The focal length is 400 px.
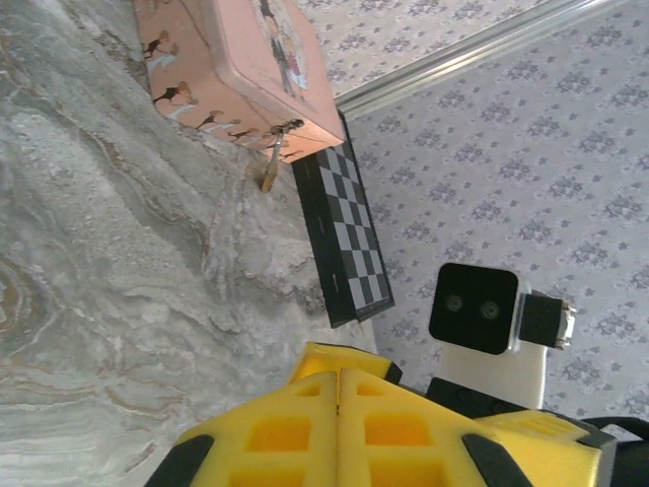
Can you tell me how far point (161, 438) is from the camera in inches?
10.29

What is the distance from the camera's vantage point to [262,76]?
354mm

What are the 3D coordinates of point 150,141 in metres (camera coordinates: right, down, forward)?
(-0.148, -0.085, 0.327)

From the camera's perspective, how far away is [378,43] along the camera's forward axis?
711mm

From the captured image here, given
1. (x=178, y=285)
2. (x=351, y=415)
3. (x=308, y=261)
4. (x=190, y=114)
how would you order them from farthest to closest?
(x=308, y=261)
(x=190, y=114)
(x=178, y=285)
(x=351, y=415)

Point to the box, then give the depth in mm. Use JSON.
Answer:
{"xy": [243, 71], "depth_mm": 324}

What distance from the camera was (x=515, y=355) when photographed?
18.1cm

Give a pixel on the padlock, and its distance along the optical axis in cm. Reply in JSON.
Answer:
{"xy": [269, 175], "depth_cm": 45.6}

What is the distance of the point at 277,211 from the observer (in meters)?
0.490

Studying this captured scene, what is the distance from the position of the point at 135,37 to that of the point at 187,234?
7.09 inches

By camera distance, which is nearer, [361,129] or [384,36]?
[384,36]

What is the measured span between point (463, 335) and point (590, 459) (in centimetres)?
9.2

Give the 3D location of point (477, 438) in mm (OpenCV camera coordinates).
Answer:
(23, 30, 61)

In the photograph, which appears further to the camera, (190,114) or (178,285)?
(190,114)

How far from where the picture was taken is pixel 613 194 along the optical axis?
24.46 inches

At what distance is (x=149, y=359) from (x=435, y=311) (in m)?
0.194

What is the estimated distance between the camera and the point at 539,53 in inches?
27.52

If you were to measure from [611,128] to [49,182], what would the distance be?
2.478 ft

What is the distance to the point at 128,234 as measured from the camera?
11.11 inches
